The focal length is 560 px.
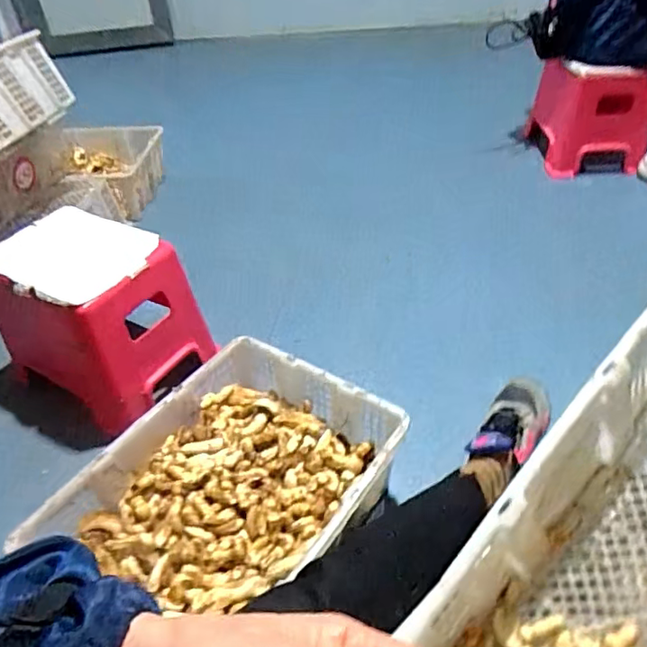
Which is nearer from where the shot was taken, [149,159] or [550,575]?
[550,575]

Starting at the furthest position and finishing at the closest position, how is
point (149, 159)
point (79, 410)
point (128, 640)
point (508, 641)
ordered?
1. point (149, 159)
2. point (79, 410)
3. point (508, 641)
4. point (128, 640)

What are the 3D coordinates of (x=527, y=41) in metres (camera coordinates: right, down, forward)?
(0.576, -0.796, 1.585)

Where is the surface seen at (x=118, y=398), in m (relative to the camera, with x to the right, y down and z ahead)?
(-0.392, 0.144, 1.061)

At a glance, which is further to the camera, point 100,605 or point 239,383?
point 239,383

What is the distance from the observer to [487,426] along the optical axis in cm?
84.3

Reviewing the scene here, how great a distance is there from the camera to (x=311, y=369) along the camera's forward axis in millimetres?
918

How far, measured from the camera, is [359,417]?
0.922 metres

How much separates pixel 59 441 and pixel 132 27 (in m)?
2.019

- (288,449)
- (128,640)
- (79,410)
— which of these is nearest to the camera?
(128,640)

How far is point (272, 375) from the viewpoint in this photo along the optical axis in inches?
37.76

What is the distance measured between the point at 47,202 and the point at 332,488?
39.51 inches

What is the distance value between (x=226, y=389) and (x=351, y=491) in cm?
31.6

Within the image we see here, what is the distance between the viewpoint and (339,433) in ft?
3.041

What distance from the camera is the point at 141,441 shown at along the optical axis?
0.854 meters

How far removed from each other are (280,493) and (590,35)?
1.428 meters

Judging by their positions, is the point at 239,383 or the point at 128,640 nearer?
the point at 128,640

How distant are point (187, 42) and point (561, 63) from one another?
1.560 metres

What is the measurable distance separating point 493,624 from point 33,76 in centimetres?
129.7

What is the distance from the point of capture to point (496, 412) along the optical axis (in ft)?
2.912

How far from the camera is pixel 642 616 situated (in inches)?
21.31

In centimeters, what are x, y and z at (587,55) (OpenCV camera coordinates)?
(71.8, -72.9, 152.5)

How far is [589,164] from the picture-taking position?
162.7 centimetres
